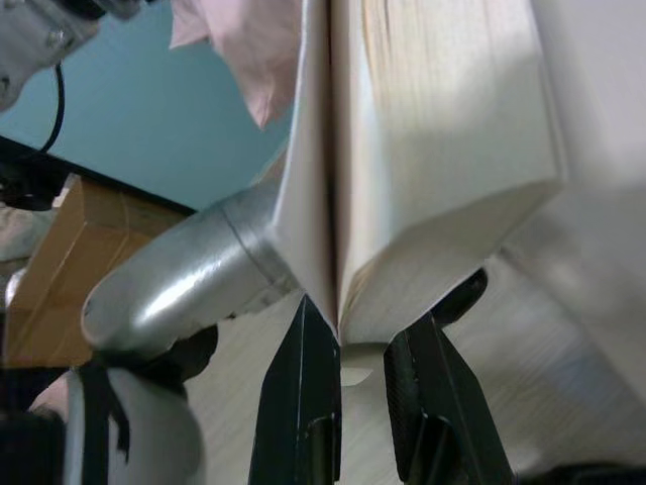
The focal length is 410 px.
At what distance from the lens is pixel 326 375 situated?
0.07 meters

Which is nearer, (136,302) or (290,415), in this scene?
(290,415)

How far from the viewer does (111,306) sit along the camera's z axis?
29.0cm

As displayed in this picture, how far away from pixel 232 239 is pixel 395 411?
225 mm

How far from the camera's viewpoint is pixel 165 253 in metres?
0.29

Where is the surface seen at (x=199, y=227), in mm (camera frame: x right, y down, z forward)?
(-90, -8, 294)

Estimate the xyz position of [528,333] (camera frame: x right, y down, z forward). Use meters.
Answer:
(0.313, 0.145, 0.625)

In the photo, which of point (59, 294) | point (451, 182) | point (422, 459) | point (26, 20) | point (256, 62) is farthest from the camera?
point (59, 294)

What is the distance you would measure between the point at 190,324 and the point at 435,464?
0.839 ft

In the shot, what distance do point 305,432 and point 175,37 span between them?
786 millimetres

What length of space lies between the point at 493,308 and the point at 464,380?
2.139ft

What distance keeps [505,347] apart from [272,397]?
0.66 metres

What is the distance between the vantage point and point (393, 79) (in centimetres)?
5.2

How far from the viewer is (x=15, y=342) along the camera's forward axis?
0.93 m

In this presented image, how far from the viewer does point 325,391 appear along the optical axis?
6.7 centimetres

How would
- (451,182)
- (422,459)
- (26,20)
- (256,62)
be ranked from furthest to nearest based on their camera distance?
(256,62) → (26,20) → (422,459) → (451,182)

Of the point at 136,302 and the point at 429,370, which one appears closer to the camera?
the point at 429,370

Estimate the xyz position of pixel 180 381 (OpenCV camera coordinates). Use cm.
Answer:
(-11.0, 10.9, 31.2)

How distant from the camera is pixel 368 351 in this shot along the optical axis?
0.279ft

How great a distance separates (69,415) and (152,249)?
0.12 metres

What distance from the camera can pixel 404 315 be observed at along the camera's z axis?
0.07 metres

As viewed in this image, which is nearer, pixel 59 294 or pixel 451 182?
pixel 451 182

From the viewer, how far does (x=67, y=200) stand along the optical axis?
36.45 inches
